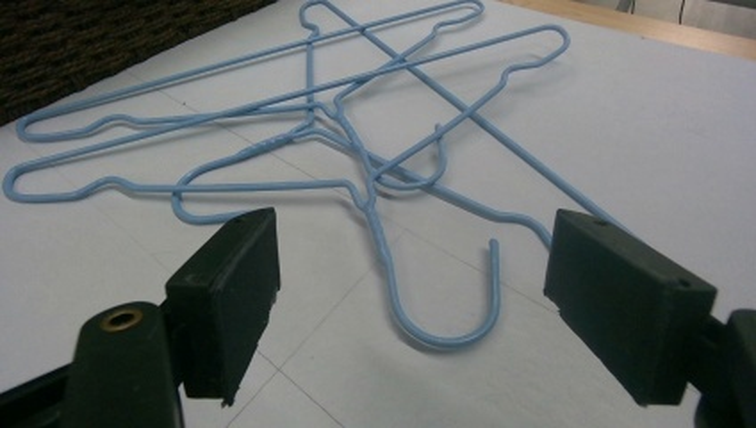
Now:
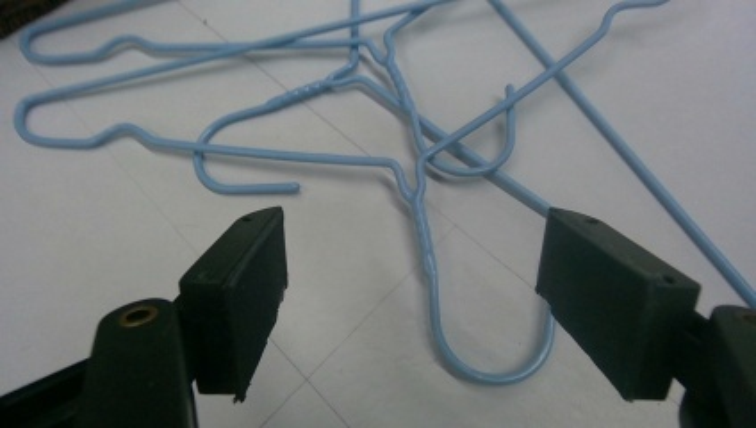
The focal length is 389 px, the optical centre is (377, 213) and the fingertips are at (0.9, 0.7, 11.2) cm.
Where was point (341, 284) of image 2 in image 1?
[308, 285]
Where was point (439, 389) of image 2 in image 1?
[405, 362]
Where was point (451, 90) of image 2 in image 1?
[392, 132]
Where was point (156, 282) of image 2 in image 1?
[135, 296]
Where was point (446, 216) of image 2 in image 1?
[397, 223]
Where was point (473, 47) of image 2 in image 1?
[406, 104]
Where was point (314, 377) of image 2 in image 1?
[286, 366]
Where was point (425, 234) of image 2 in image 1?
[378, 232]
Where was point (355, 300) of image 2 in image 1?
[321, 296]
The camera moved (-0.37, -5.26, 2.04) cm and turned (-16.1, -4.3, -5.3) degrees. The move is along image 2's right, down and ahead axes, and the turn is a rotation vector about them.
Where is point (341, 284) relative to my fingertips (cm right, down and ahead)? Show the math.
In image 1: (308, 285)
Lens distortion: small
Corrected for the turn = (308, 285) rotated by (16.1, 4.3, 5.3) degrees = (337, 169)
Shift in y = 169 - 284 = -115 px
Pixels from centre = 169 - 213 = -44 px
Depth = (focal length * move down - pixels from centre * move ahead) / shift = (389 * (-5.26) - (-44) * 2.04) / (-115) = (-2046.14 - (-89.76)) / (-115) = -1956.38 / (-115) = 17.0 cm
Right of the camera = (x - centre x) * depth / focal length = (341 - 377) * 17.0 / 389 = -1.6 cm
Down from the camera = (y - centre y) * depth / focal length = (284 - 213) * 17.0 / 389 = 3.1 cm
From the fingertips = (right, down, depth) - fingertips = (-1.6, 3.1, 17.0) - (0.9, 0.7, 11.2) = (-2.5, 2.4, 5.8) cm
Between the fingers? no
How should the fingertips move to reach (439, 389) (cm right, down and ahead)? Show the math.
In image 1: (405, 362)
Lens distortion: small
Corrected for the turn = (405, 362) rotated by (16.1, 4.3, 5.3) degrees = (424, 250)
Shift in y = 250 - 389 = -139 px
Pixels from centre = 250 - 213 = 37 px
Depth = (focal length * move down - pixels from centre * move ahead) / shift = (389 * (-5.26) - 37 * 2.04) / (-139) = (-2046.14 - 75.48) / (-139) = -2121.62 / (-139) = 15.3 cm
Right of the camera = (x - centre x) * depth / focal length = (439 - 377) * 15.3 / 389 = 2.4 cm
Down from the camera = (y - centre y) * depth / focal length = (389 - 213) * 15.3 / 389 = 6.9 cm
From the fingertips = (right, down, depth) - fingertips = (2.4, 6.9, 15.3) - (0.9, 0.7, 11.2) = (1.5, 6.2, 4.1) cm
Between the fingers? no
